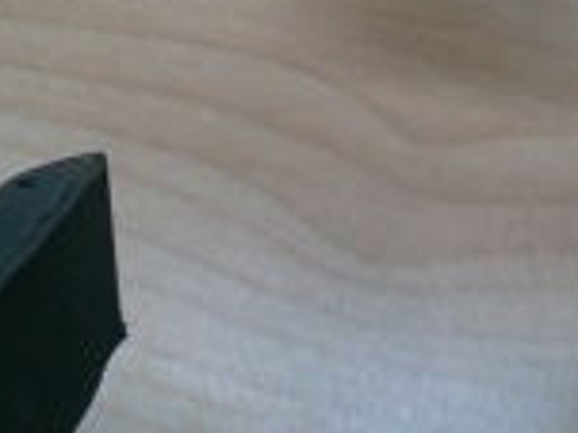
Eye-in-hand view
Let me know whether pixel x=377, y=220 is farther from the camera than 2.6 inches. True or false?
Answer:
true
Estimate depth: pixel x=472, y=128. Reply in plain English.
Answer:
5.8 inches.
Range to pixel x=342, y=293? Reply in plain English.
Answer:
About 5.3 inches.
